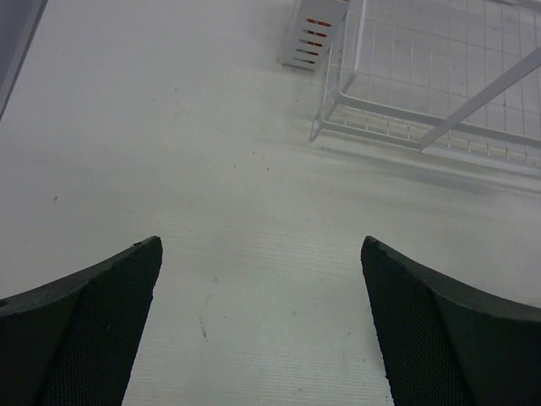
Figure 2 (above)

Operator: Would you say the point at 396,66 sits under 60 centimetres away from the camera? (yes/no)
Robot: Yes
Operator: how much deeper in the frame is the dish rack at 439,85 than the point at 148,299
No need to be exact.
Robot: The gap is 32 centimetres.
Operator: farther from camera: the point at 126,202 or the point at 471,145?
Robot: It's the point at 471,145.
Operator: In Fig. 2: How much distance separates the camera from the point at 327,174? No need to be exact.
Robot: I'd estimate 40 centimetres.
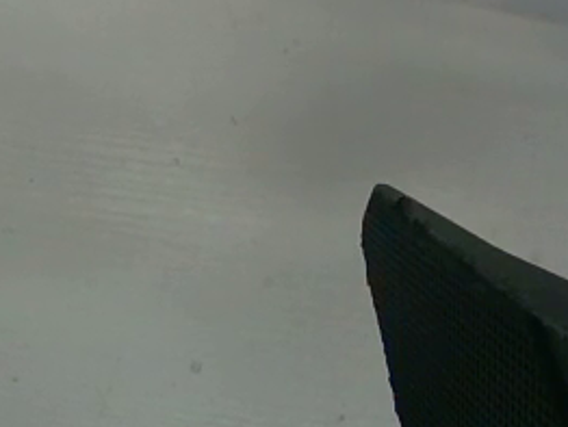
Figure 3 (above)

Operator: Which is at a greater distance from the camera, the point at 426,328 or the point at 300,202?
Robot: The point at 300,202 is farther.
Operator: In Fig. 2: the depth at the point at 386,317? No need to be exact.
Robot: Maybe 11 centimetres.
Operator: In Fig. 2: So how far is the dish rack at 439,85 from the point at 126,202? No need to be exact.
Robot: Best guess: 44 centimetres.
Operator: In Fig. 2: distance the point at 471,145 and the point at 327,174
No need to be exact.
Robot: Around 21 centimetres.
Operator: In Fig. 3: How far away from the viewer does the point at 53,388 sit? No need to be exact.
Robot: About 34 centimetres from the camera.
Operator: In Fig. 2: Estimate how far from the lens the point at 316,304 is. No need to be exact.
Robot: About 36 centimetres.
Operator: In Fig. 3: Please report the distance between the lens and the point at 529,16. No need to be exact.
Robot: 42 centimetres.
